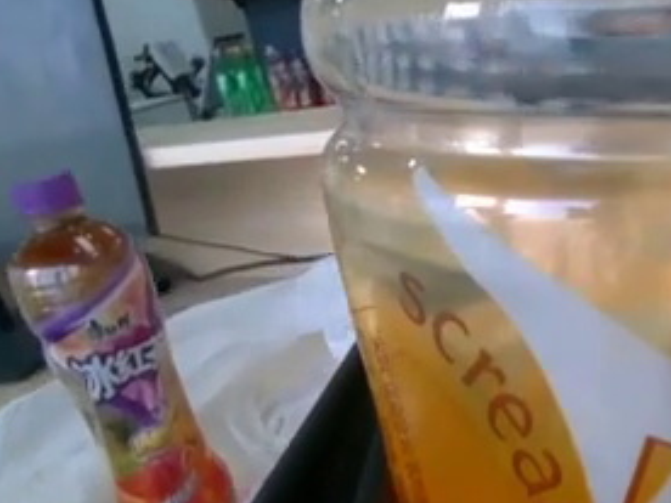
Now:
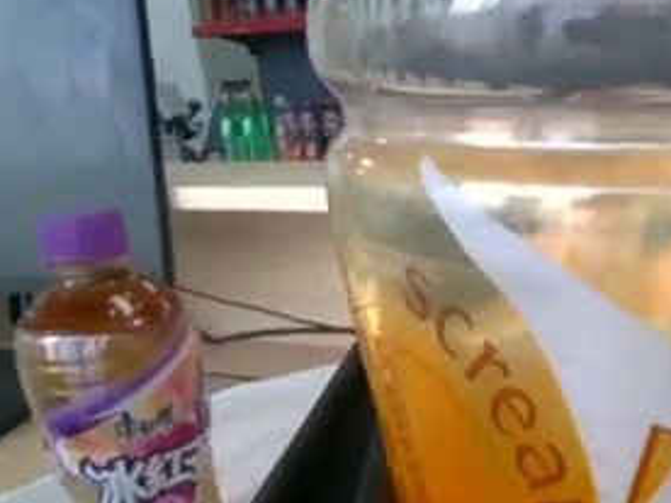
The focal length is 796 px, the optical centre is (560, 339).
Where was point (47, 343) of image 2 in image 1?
[31, 275]
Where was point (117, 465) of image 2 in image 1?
[93, 359]
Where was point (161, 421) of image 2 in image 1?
[122, 325]
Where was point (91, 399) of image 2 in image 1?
[68, 312]
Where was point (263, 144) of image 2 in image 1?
[261, 97]
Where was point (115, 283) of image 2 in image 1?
[75, 227]
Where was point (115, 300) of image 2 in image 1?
[78, 240]
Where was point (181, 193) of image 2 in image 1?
[152, 153]
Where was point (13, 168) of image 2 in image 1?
[10, 145]
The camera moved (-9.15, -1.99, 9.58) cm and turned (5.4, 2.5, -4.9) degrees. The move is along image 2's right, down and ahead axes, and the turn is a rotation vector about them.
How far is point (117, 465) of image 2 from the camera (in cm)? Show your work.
In image 1: (93, 359)
Lens distortion: small
Without the rotation = (93, 359) rotated by (-5.4, -2.5, 4.9) degrees = (40, 393)
Shift in x = 40 - 117 = -77 px
Pixels from centre = 40 - 560 = -520 px
Depth = (focal length · move right - pixels from centre · move ahead) / shift = (796 · (-9.15) - (-520) · 9.58) / (-77) = (-7283.4 - (-4981.6)) / (-77) = -2301.8 / (-77) = 29.9 cm
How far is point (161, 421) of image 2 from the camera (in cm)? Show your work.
In image 1: (122, 325)
Lens distortion: small
Without the rotation = (122, 325) rotated by (-5.4, -2.5, 4.9) degrees = (75, 361)
Shift in x = 75 - 161 = -86 px
Pixels from centre = 75 - 560 = -485 px
Depth = (focal length · move right - pixels from centre · move ahead) / shift = (796 · (-9.15) - (-485) · 9.58) / (-86) = (-7283.4 - (-4646.3)) / (-86) = -2637.1 / (-86) = 30.7 cm
